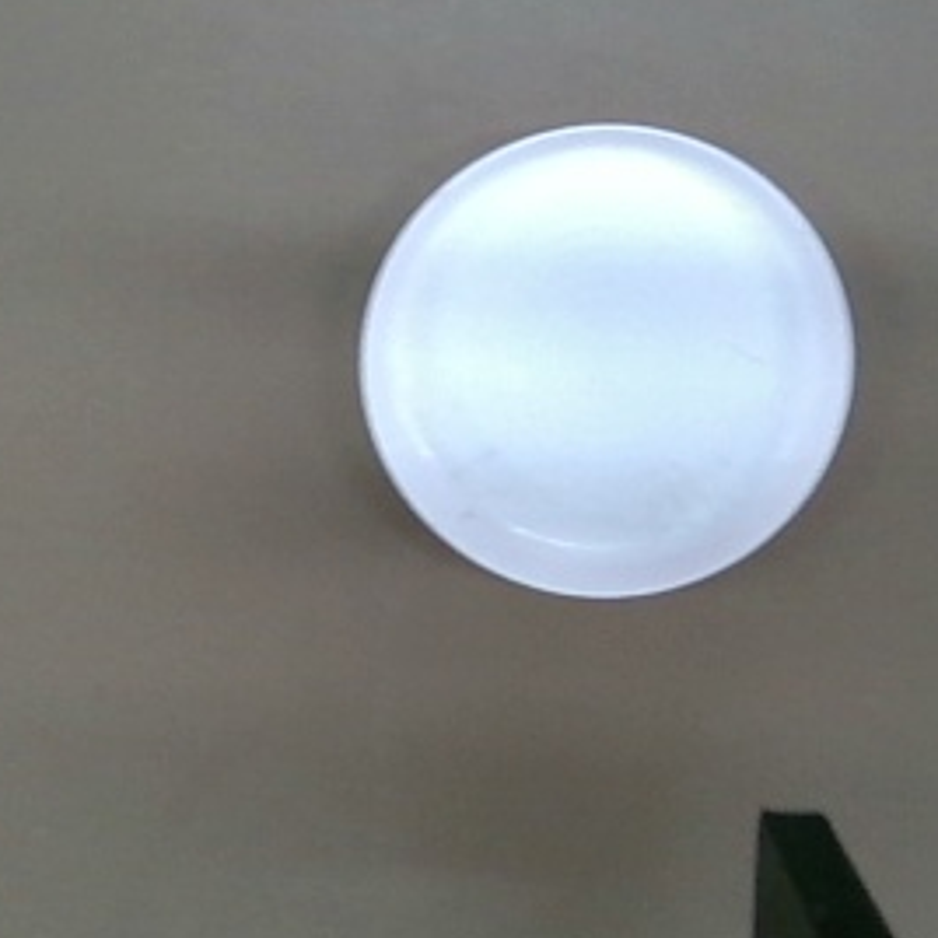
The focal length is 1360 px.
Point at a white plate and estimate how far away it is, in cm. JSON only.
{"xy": [610, 341], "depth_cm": 51.9}
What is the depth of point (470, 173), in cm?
50.0
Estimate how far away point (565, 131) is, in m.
0.496
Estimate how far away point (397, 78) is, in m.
0.511
